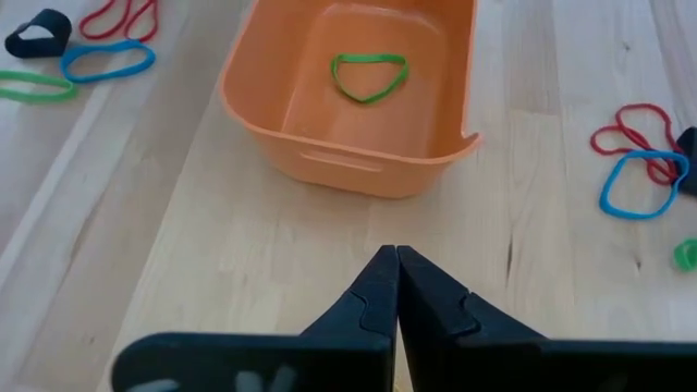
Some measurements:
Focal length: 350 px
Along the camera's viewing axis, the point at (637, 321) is 9 in out.
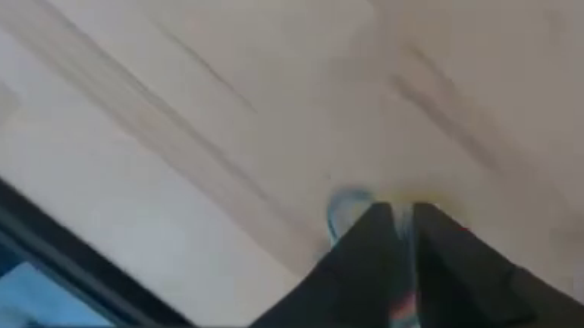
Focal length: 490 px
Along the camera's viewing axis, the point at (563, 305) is 2 in out.
